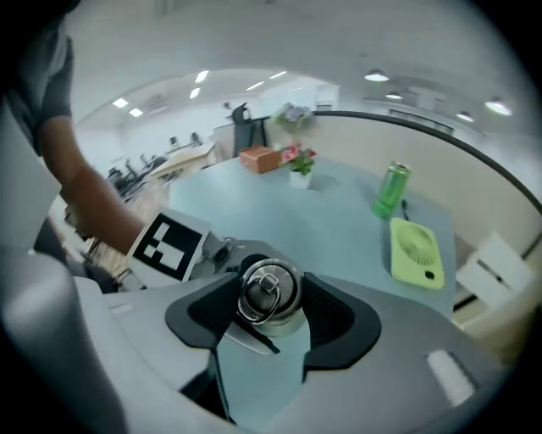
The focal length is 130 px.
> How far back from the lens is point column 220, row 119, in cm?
The depth is 483.0 cm.
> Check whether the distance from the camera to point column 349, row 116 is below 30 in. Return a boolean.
true
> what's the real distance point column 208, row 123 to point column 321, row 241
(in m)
6.677 m
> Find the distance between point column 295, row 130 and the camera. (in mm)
Around 679 mm.
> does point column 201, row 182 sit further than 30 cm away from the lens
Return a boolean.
true
